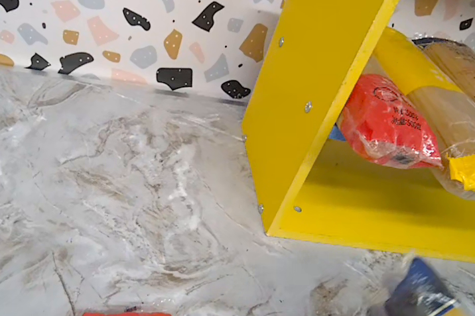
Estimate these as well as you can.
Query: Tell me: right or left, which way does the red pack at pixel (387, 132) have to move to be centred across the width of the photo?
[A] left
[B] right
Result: A
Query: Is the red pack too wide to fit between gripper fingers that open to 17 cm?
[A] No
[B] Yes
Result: A
